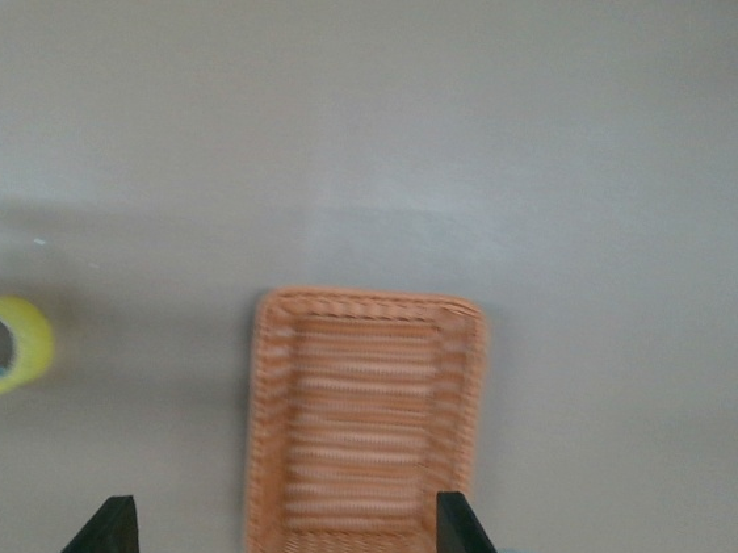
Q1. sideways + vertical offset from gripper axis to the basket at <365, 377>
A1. 68 millimeters right and 63 millimeters down

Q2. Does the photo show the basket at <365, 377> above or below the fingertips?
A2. above

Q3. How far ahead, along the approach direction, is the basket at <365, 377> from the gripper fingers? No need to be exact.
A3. 438 millimeters

